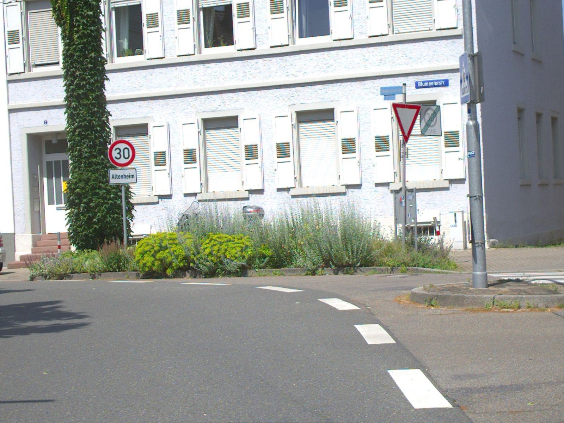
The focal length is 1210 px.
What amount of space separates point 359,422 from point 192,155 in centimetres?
2392

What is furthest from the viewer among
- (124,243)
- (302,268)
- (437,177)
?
(437,177)

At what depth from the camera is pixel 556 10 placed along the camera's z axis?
3583 centimetres

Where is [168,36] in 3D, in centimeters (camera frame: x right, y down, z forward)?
(-294, -451, 3123)

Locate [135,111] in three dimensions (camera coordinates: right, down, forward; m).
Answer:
(-3.85, -2.62, 31.71)

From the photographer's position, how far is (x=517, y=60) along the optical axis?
30955 millimetres

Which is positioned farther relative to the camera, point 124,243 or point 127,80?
point 127,80

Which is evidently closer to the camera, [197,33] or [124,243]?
[124,243]

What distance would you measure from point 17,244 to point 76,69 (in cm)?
505

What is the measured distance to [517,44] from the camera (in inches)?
1221

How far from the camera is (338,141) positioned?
29.8 metres

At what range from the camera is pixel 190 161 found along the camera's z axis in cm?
3114

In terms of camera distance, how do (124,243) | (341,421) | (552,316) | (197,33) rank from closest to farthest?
(341,421)
(552,316)
(124,243)
(197,33)

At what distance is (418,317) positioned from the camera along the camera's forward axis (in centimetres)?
1316

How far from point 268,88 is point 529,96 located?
7.11 m

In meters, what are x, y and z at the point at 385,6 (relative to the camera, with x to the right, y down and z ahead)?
(2.48, -4.91, 29.09)

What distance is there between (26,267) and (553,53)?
16.2 metres

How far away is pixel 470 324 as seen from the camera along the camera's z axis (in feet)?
40.1

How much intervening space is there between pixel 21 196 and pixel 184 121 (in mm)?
5343

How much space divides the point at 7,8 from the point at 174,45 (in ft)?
17.1

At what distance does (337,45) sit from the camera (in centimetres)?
2955

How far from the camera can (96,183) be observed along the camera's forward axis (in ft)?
85.9

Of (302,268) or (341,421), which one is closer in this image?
(341,421)
